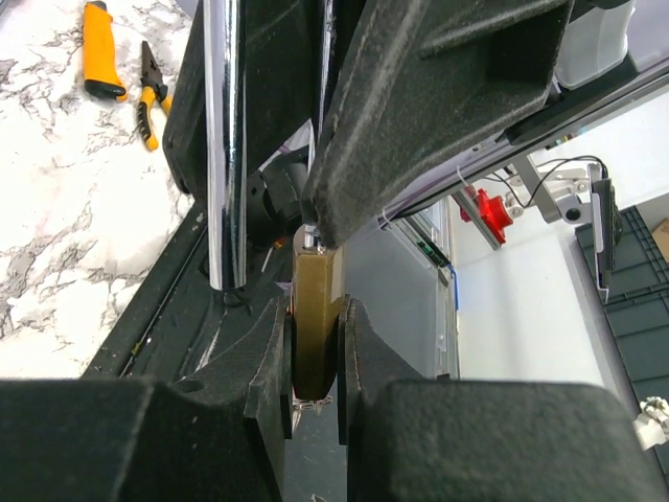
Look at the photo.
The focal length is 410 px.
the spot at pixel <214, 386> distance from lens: 7.0 cm
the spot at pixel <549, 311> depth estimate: 238.2 cm
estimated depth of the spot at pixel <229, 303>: 46.5 cm
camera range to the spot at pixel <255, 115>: 9.2 cm
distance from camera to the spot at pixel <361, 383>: 7.3 cm
